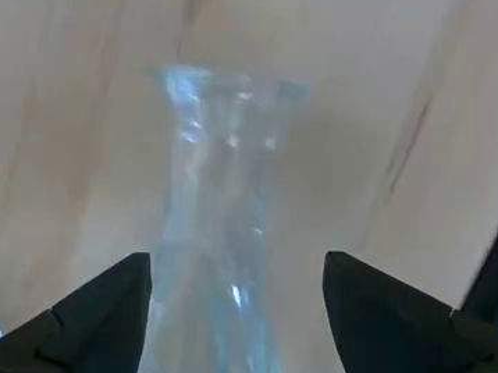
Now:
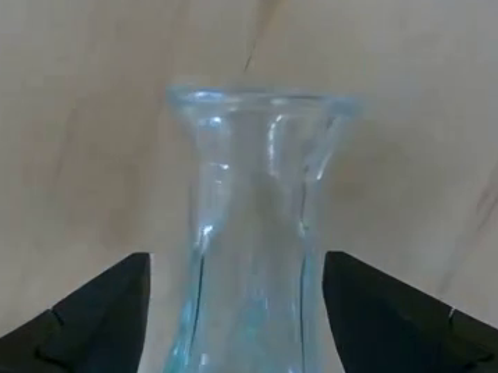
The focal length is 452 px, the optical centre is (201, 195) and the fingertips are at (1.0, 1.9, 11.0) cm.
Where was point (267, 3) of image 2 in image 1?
out of view
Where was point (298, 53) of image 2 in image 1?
[221, 41]
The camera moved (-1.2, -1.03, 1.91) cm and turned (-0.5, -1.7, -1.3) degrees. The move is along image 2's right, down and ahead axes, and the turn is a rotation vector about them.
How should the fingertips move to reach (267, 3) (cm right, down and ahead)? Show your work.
Match in image 1: out of view, so can't triangulate
Estimated depth ≈ 9.7 cm
Right of the camera = (x − centre x) × depth / focal length = (267 − 201) × 9.7 / 452 = 1.4 cm
Down from the camera = (y − centre y) × depth / focal length = (3 − 195) × 9.7 / 452 = -4.1 cm
Offset = (right, down, depth) − fingertips = (1.4, -4.1, 9.7) − (1.0, 1.9, 11.0) = (0.4, -6.0, -1.3) cm
Between the fingers? no
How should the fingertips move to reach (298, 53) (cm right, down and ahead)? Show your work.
Match in image 1: (221, 41)
Lens distortion: small
Without the rotation = (221, 41) rotated by (0.5, 1.7, 1.3) degrees = (238, 37)
Parallax in x = 238 − 298 = -60 px
Pixels from centre = 238 − 201 = 37 px
Depth = (focal length × move right − pixels from centre × move ahead) / parallax = (452 × (-1.2) − 37 × 1.91) / (-60) = (-542.4 − 70.67) / (-60) = -613.07 / (-60) = 10.2 cm
Right of the camera = (x − centre x) × depth / focal length = (298 − 201) × 10.2 / 452 = 2.2 cm
Down from the camera = (y − centre y) × depth / focal length = (53 − 195) × 10.2 / 452 = -3.2 cm
Offset = (right, down, depth) − fingertips = (2.2, -3.2, 10.2) − (1.0, 1.9, 11.0) = (1.2, -5.1, -0.8) cm
Between the fingers? no
